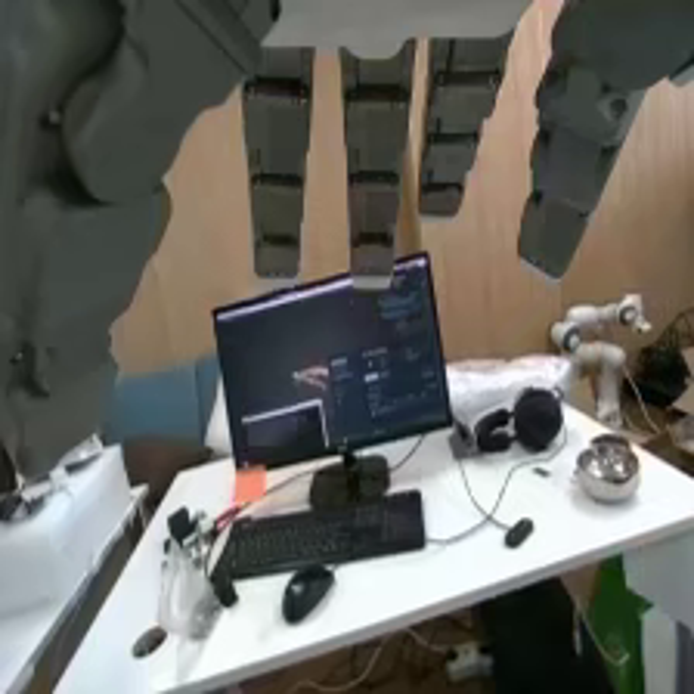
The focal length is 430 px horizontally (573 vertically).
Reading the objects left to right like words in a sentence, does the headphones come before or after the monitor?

After

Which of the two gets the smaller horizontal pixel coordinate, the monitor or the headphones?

The monitor

